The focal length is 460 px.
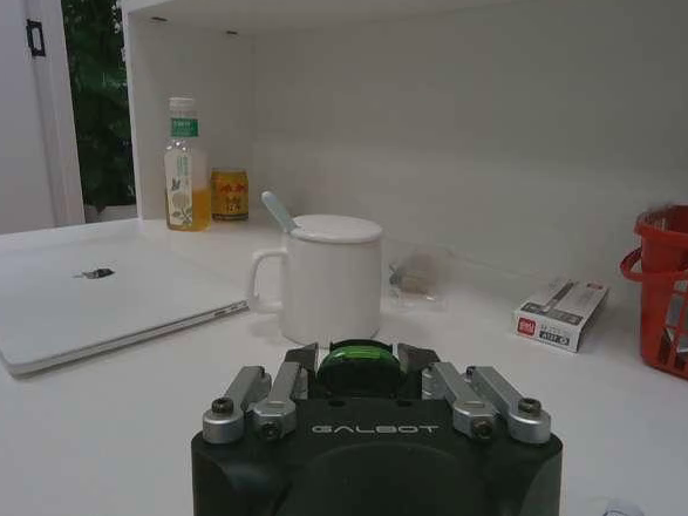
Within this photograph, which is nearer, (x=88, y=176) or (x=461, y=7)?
(x=461, y=7)

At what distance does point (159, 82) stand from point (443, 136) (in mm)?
480

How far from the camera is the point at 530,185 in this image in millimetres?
572

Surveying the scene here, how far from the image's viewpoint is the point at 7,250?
0.579 m

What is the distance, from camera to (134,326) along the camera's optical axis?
1.251 ft

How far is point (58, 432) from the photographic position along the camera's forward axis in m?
0.268

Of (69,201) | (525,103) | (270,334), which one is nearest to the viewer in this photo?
(270,334)

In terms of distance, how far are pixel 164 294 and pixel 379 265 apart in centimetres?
21.7

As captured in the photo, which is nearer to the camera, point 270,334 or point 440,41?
point 270,334

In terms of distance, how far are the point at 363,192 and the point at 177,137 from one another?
30.5 cm

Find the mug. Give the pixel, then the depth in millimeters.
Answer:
(332, 276), 366 millimeters

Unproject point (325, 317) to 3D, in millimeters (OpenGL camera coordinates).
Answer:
(-15, -48, -374)

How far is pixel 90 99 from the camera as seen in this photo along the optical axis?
86.66 inches

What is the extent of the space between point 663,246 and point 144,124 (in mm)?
738

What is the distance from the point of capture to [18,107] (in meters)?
1.802

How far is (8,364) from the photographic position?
0.322 m

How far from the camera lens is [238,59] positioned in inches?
33.80

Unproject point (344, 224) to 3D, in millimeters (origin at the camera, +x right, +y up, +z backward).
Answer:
(0, 29, -398)
